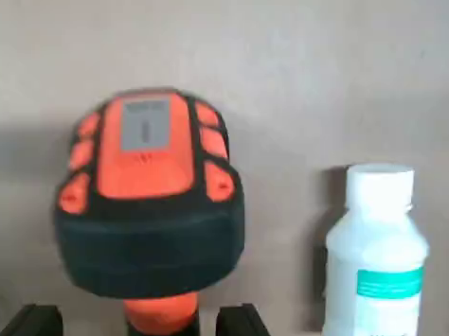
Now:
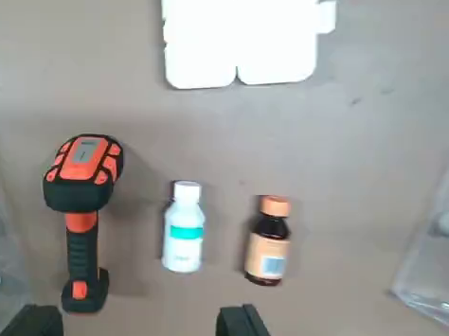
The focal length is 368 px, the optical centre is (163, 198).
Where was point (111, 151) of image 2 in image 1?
[204, 119]
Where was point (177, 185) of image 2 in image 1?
[356, 174]
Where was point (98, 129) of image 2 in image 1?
[153, 80]
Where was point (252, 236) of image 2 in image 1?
out of view
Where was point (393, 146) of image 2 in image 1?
out of view
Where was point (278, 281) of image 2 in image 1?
out of view
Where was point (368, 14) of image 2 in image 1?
out of view
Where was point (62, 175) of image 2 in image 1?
[106, 190]
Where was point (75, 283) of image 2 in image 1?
out of view
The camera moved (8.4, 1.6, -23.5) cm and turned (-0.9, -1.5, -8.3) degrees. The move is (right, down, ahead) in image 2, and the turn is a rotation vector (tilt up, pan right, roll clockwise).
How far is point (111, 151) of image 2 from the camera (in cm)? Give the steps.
In image 1: (204, 119)
Lens distortion: small
Without the rotation = (204, 119) rotated by (0.9, 1.5, 8.3) degrees = (225, 120)
Parallax in x = 225 - 111 = 114 px
Pixels from centre = 225 - 163 = 62 px
Depth = (focal length * move right - pixels from centre * move ahead) / parallax = (368 * 8.4 - 62 * (-23.5)) / 114 = (3091.2 - (-1457)) / 114 = 4548.2 / 114 = 39.9 cm
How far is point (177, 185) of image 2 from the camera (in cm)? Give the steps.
In image 1: (356, 174)
Lens distortion: small
Without the rotation = (356, 174) rotated by (0.9, 1.5, 8.3) degrees = (370, 197)
Parallax in x = 370 - 177 = 193 px
Pixels from centre = 370 - 163 = 207 px
Depth = (focal length * move right - pixels from centre * move ahead) / parallax = (368 * 8.4 - 207 * (-23.5)) / 193 = (3091.2 - (-4864.5)) / 193 = 7955.7 / 193 = 41.2 cm
